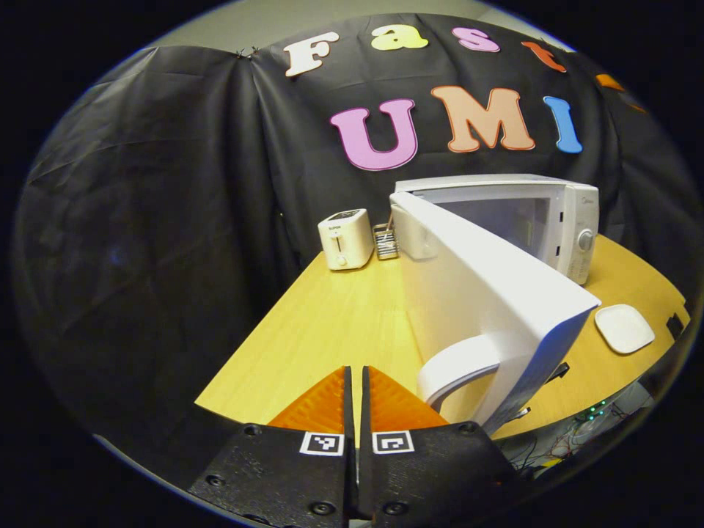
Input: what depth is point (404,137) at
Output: 69.9 cm
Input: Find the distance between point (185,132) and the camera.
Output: 46.0 cm
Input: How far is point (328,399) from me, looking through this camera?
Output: 9.8 cm
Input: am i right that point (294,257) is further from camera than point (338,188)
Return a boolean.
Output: true
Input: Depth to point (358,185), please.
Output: 81.2 cm
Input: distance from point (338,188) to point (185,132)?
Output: 59.6 cm
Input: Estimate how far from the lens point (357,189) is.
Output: 81.9 cm
